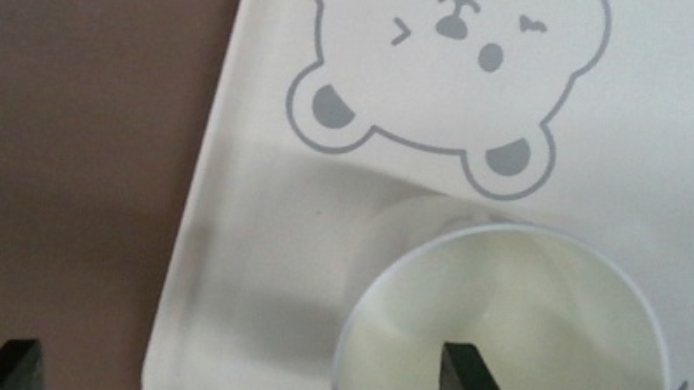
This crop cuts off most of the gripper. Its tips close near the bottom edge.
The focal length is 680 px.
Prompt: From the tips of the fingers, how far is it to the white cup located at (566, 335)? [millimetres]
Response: 110 millimetres

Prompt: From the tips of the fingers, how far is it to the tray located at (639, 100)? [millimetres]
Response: 163 millimetres

